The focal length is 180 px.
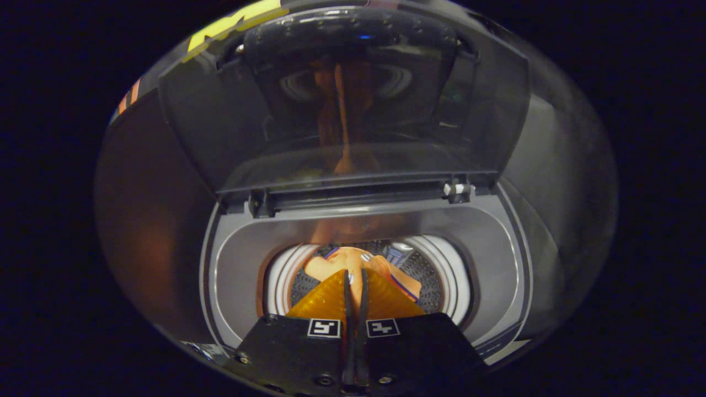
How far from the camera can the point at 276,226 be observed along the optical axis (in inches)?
7.00

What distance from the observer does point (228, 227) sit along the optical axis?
167 millimetres

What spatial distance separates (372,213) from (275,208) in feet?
0.350

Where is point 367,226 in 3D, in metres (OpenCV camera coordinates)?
(0.010, 0.032, 0.186)

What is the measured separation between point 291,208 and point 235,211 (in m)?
0.082

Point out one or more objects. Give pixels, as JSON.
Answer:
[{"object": "orange clothes", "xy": [344, 262]}, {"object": "washing machine", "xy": [498, 243]}, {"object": "drum", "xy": [447, 287]}]

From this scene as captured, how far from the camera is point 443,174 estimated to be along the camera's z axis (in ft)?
0.606

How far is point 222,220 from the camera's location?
0.575ft

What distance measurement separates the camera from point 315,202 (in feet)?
0.612

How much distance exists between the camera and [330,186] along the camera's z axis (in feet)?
0.621

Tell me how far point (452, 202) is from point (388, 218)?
75mm

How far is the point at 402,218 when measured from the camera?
0.178 metres

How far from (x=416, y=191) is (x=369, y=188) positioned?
0.172 feet

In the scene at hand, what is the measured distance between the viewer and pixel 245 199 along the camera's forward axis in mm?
193

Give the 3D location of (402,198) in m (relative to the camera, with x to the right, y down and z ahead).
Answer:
(0.047, -0.002, 0.184)
